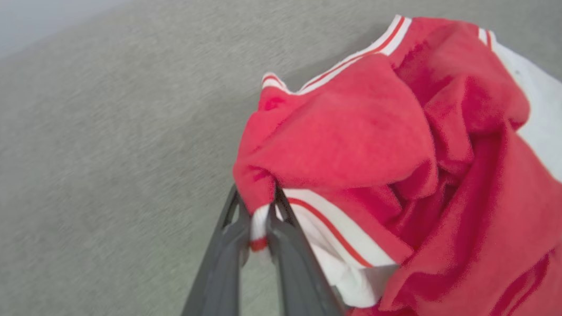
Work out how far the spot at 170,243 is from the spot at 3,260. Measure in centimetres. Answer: Roughly 12.4 centimeters.
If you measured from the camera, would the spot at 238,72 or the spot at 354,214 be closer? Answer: The spot at 354,214.
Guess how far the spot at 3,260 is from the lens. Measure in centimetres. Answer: Roughly 16.3 centimeters.
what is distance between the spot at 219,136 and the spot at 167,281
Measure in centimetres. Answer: Roughly 10.5 centimeters.
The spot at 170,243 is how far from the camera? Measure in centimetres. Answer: Roughly 17.3 centimeters.
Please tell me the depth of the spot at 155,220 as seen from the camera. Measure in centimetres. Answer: Roughly 17.5 centimeters.
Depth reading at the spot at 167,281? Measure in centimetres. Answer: Roughly 16.9 centimeters.
